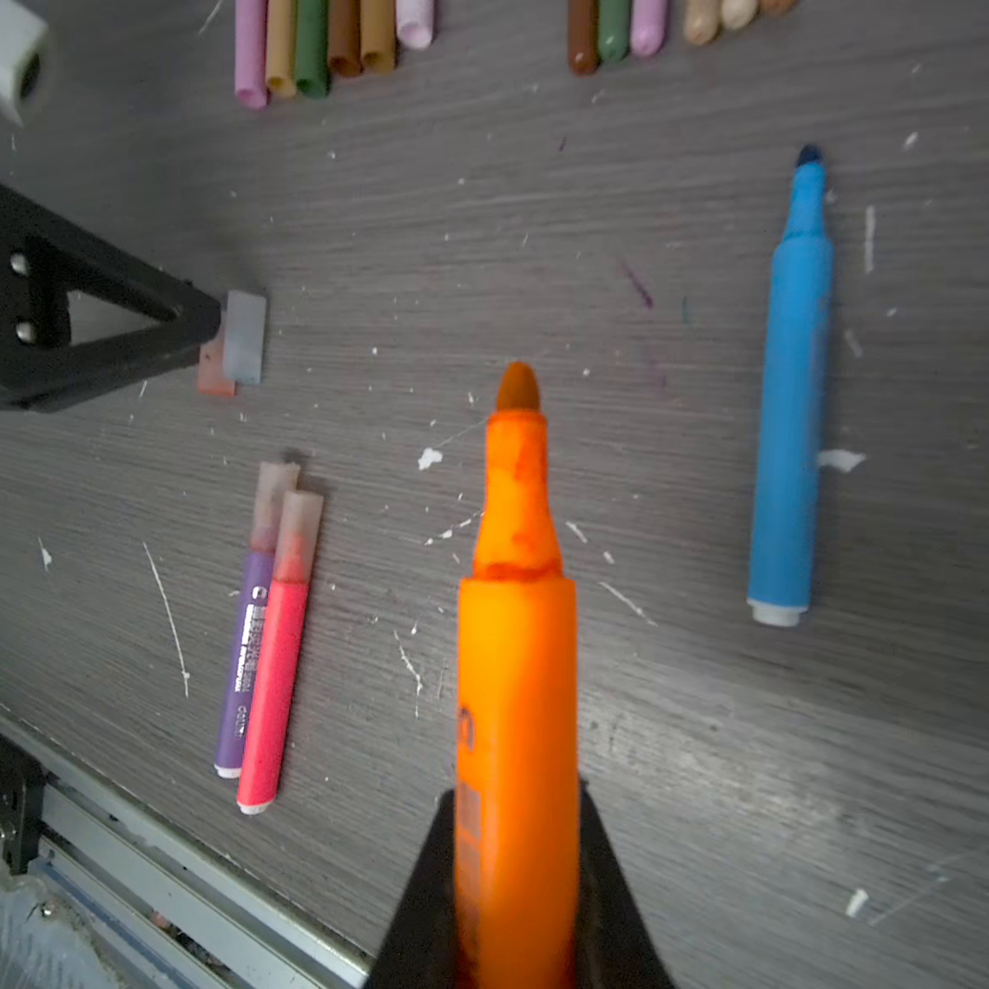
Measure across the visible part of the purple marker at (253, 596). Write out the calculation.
Actual span ≈ 13.1 cm
Edge pixels: (219, 775), (280, 464)
Apparent span = √((280 − 219)² + (775 − 464)²) = 317 px
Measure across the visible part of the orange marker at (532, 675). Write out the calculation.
Actual span ≈ 1.4 cm
Edge pixels: (457, 675), (576, 676)
Apparent span = √((576 − 457)² + (676 − 675)²) = 119 px
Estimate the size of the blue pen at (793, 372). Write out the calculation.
Actual span ≈ 12.3 cm
Edge pixels: (777, 625), (808, 146)
Apparent span = √((808 − 777)² + (625 − 146)²) = 480 px
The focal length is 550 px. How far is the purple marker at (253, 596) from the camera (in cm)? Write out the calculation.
Depth = focal length × actual span / apparent span = 550 × 13.1 / 317 = 22.7 cm
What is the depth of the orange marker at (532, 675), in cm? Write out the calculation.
Depth = focal length × actual span / apparent span = 550 × 1.4 / 119 = 6.5 cm
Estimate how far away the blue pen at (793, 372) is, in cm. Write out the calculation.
Depth = focal length × actual span / apparent span = 550 × 12.3 / 480 = 14.1 cm
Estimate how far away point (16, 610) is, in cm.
34.8
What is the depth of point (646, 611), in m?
0.18
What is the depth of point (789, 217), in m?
0.15
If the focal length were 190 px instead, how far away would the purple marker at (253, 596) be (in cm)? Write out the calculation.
Depth = focal length × actual span / apparent span = 190 × 13.1 / 317 = 7.9 cm
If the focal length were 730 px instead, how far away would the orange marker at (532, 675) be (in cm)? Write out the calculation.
Depth = focal length × actual span / apparent span = 730 × 1.4 / 119 = 8.6 cm
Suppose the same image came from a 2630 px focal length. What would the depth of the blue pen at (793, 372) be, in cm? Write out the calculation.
Depth = focal length × actual span / apparent span = 2630 × 12.3 / 480 = 67.4 cm
